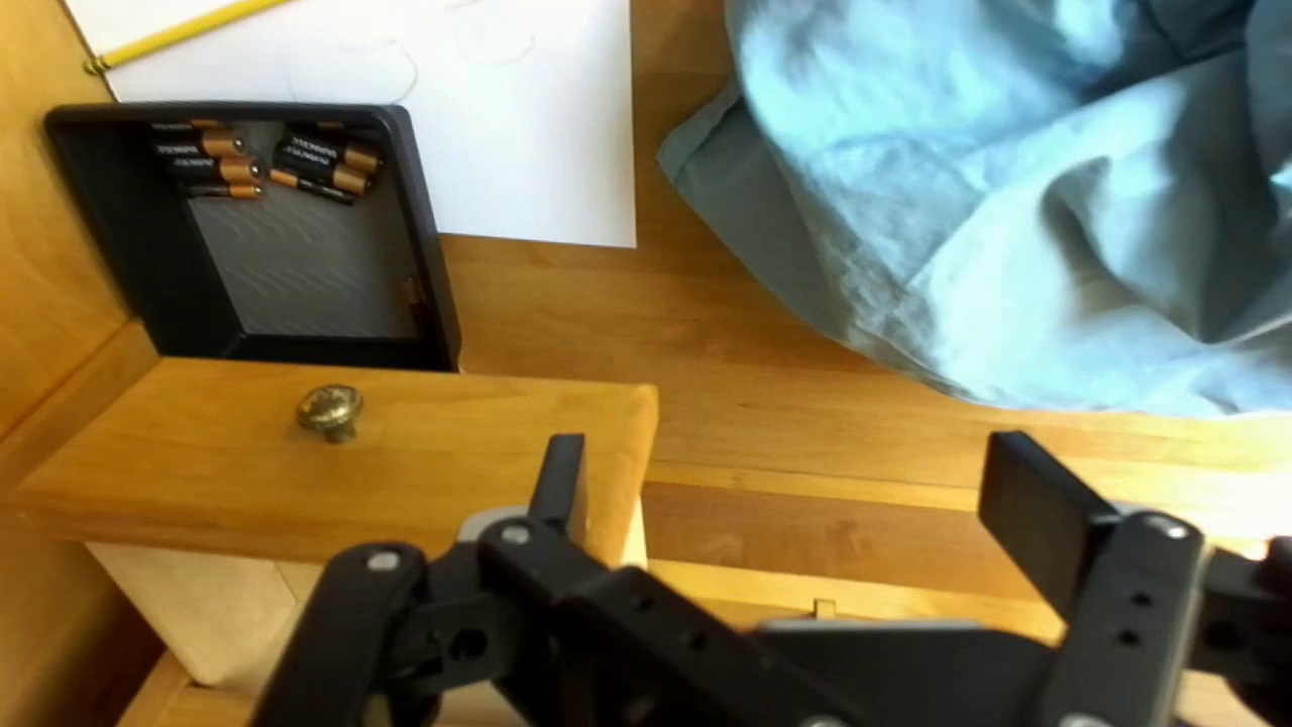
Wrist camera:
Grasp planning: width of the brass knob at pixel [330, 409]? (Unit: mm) about 19 millimeters
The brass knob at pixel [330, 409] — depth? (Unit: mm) about 249 millimeters
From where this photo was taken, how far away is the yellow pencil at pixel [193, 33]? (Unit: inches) about 14.2 inches
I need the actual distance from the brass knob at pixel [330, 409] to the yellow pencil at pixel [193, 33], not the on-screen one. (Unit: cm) about 23.8 centimeters
